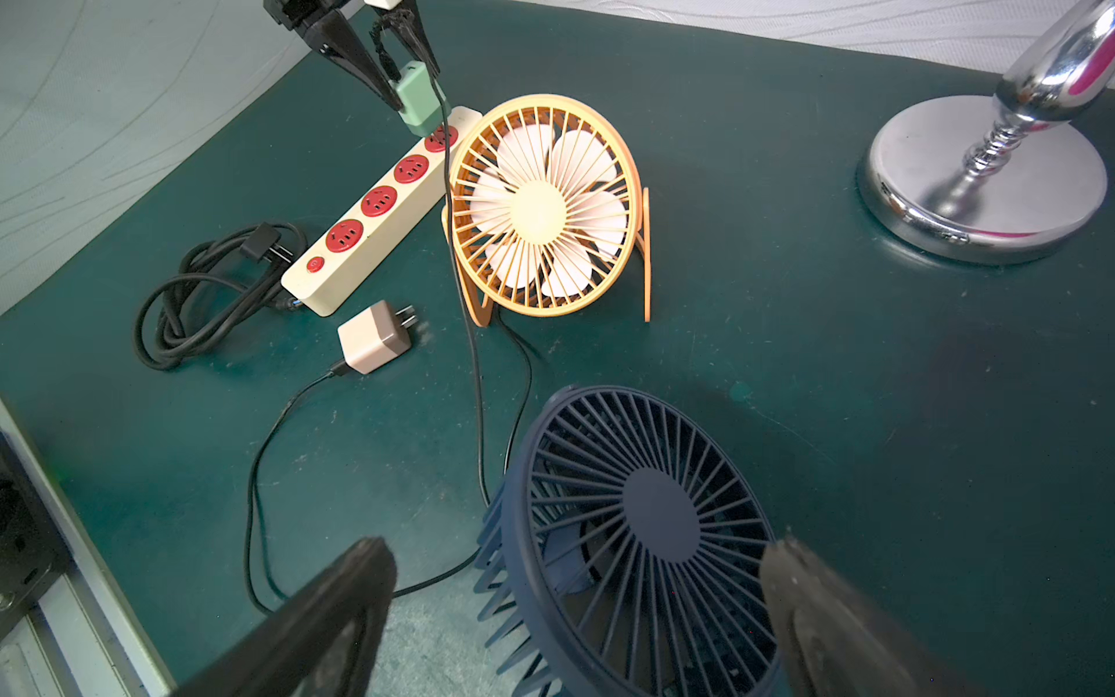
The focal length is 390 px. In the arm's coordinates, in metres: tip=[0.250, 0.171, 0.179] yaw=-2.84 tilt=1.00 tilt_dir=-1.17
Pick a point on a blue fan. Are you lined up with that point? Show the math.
Blue fan: pixel (639, 530)
Where the gripper would land, going straight down: (592, 572)
Error right in the image ~ 0.018 m
Error up in the image ~ 0.015 m
Image right, in the arm's axes = (cos(yaw), sin(yaw)) = (cos(-2.84), sin(-2.84)) = (-0.955, -0.297)
Image up, in the arm's axes = (-sin(yaw), cos(yaw)) = (0.297, -0.955)
Move = error right * image right + error up * image up = 0.018 * (-0.955, -0.297) + 0.015 * (0.297, -0.955) = (-0.013, -0.020) m
New position = tip + move = (0.250, 0.171) + (-0.013, -0.020) = (0.237, 0.151) m
Length of the move = sqrt((-0.013)**2 + (-0.020)**2) = 0.024 m
Lined up (within 0.02 m)? 0.024 >= 0.02, so no
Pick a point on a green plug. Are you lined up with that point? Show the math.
Green plug: pixel (420, 99)
Where the gripper would land, going straight down: (592, 572)
Error right in the image ~ -0.151 m
Error up in the image ~ 0.354 m
Image right, in the arm's axes = (cos(yaw), sin(yaw)) = (cos(-2.84), sin(-2.84)) = (-0.955, -0.297)
Image up, in the arm's axes = (-sin(yaw), cos(yaw)) = (0.297, -0.955)
Move = error right * image right + error up * image up = -0.151 * (-0.955, -0.297) + 0.354 * (0.297, -0.955) = (0.249, -0.293) m
New position = tip + move = (0.250, 0.171) + (0.249, -0.293) = (0.499, -0.122) m
Length of the move = sqrt(0.249**2 + (-0.293)**2) = 0.385 m
Lined up (within 0.02 m)? 0.385 >= 0.02, so no
